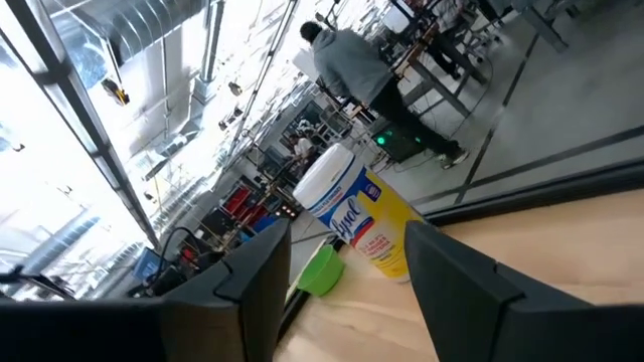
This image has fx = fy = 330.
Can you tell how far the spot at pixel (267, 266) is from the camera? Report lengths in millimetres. Roughly 75 millimetres
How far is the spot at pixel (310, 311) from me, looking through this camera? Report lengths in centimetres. Roughly 69.6 centimetres
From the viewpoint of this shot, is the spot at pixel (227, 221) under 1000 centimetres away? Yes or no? Yes
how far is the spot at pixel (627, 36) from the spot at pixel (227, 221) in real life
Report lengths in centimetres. Roughly 525.4 centimetres
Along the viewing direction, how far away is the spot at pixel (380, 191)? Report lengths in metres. Roughly 0.465 metres
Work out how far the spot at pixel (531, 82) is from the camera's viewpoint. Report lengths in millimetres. Roughly 2673 millimetres
